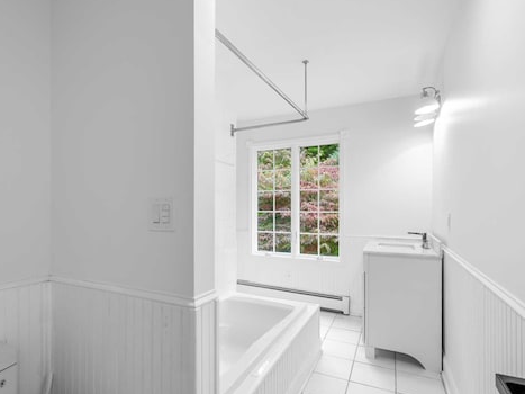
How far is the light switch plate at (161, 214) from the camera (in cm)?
111.3
